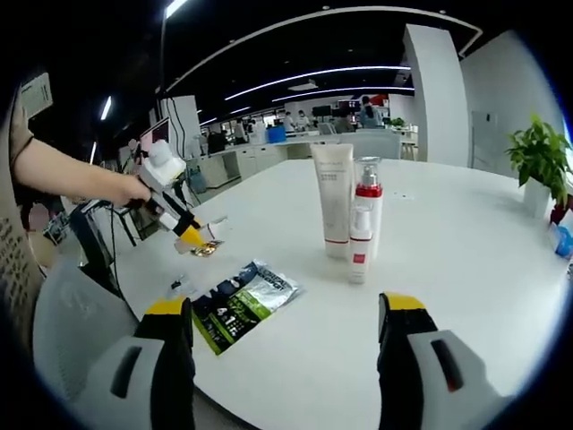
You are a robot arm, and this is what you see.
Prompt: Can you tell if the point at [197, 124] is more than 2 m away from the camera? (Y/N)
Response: Y

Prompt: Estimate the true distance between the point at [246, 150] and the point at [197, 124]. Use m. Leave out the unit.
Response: 2.39

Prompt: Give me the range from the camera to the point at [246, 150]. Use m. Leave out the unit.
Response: 2.91

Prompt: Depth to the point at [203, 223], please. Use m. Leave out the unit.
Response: 0.53

